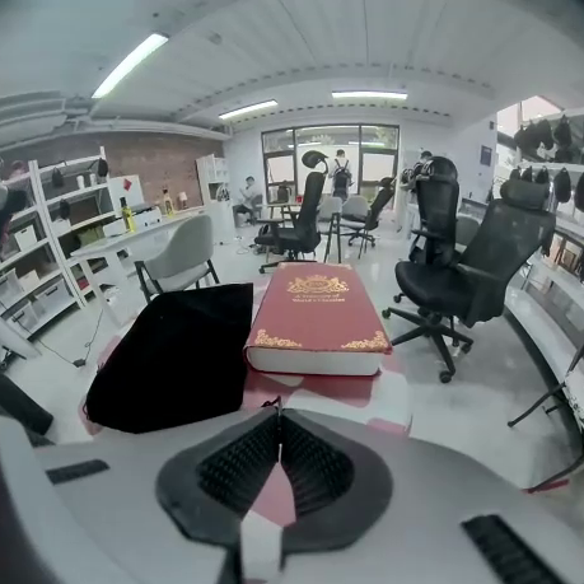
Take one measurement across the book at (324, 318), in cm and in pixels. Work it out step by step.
True size ~ 17.0 cm
Edges: (256, 315), (381, 321)
Apparent size = sqrt((381 - 256)**2 + (321 - 315)**2) = 125 px
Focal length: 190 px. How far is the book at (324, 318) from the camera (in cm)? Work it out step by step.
Distance from the camera = focal length * true size / apparent size = 190 * 17.0 / 125 = 25.8 cm
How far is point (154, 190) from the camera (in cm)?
302.8
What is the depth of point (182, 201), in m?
3.683
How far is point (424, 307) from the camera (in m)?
0.764
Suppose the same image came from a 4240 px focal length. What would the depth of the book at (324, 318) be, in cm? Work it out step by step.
Distance from the camera = focal length * true size / apparent size = 4240 * 17.0 / 125 = 576.6 cm
